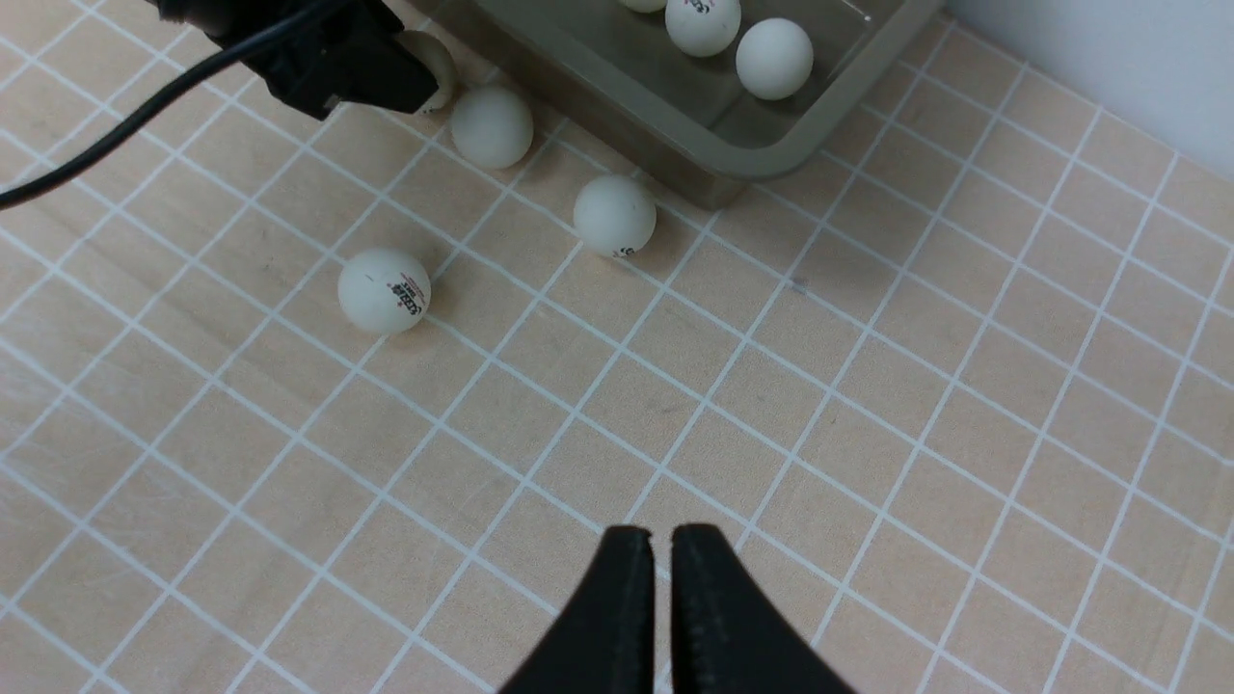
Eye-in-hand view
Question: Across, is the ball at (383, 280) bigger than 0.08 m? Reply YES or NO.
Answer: NO

